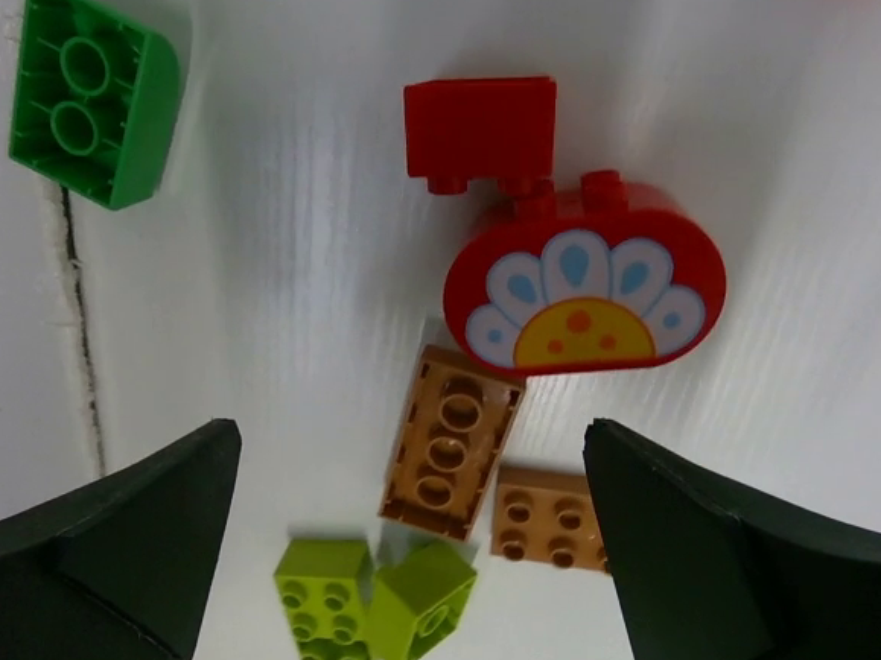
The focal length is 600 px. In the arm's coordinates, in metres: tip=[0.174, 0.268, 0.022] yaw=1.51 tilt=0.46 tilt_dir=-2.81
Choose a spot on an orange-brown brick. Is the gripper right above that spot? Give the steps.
Orange-brown brick: at (461, 406)
Going straight down, the gripper lands at: (429, 379)
Error right in the picture ~ 0.010 m
Error up in the picture ~ -0.010 m
Picture right, in the arm's axes = (cos(yaw), sin(yaw)) = (cos(1.51), sin(1.51)) = (0.061, 0.998)
Picture up, in the arm's axes = (-sin(yaw), cos(yaw)) = (-0.998, 0.061)
Move = error right * picture right + error up * picture up = 0.010 * (0.061, 0.998) + (-0.010) * (-0.998, 0.061) = (0.011, 0.009) m
Goal = tip + move = (0.174, 0.268) + (0.011, 0.009) = (0.185, 0.277) m
Length of the move = sqrt(0.011**2 + 0.009**2) = 0.014 m
Lined up (within 0.02 m)? 0.014 < 0.02, so yes
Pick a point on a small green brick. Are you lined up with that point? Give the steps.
Small green brick: at (420, 593)
Going straight down, the gripper lands at: (429, 379)
Error right in the picture ~ -0.001 m
Error up in the picture ~ -0.072 m
Picture right, in the arm's axes = (cos(yaw), sin(yaw)) = (cos(1.51), sin(1.51)) = (0.061, 0.998)
Picture up, in the arm's axes = (-sin(yaw), cos(yaw)) = (-0.998, 0.061)
Move = error right * picture right + error up * picture up = -0.001 * (0.061, 0.998) + (-0.072) * (-0.998, 0.061) = (0.072, -0.005) m
Goal = tip + move = (0.174, 0.268) + (0.072, -0.005) = (0.246, 0.263) m
Length of the move = sqrt(0.072**2 + (-0.005)**2) = 0.072 m
Lined up (within 0.02 m)? 0.072 >= 0.02, so no
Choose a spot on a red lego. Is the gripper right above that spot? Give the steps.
Red lego: at (472, 128)
Going straight down, the gripper lands at: (429, 379)
Error right in the picture ~ 0.013 m
Error up in the picture ~ 0.072 m
Picture right, in the arm's axes = (cos(yaw), sin(yaw)) = (cos(1.51), sin(1.51)) = (0.061, 0.998)
Picture up, in the arm's axes = (-sin(yaw), cos(yaw)) = (-0.998, 0.061)
Move = error right * picture right + error up * picture up = 0.013 * (0.061, 0.998) + 0.072 * (-0.998, 0.061) = (-0.071, 0.017) m
Goal = tip + move = (0.174, 0.268) + (-0.071, 0.017) = (0.103, 0.285) m
Length of the move = sqrt((-0.071)**2 + 0.017**2) = 0.073 m
Lined up (within 0.02 m)? 0.073 >= 0.02, so no
